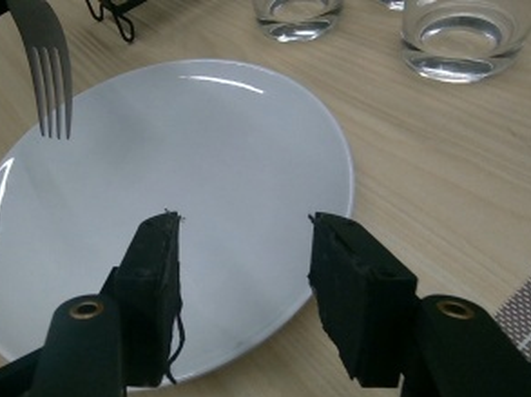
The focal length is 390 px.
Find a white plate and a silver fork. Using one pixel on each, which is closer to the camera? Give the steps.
White plate: pixel (207, 140), depth ≈ 23.5 cm
Silver fork: pixel (35, 17), depth ≈ 16.4 cm
Comparison: 16.4 < 23.5
Closer: silver fork
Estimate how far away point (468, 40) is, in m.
0.21
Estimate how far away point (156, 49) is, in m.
0.32
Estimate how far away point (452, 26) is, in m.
0.21
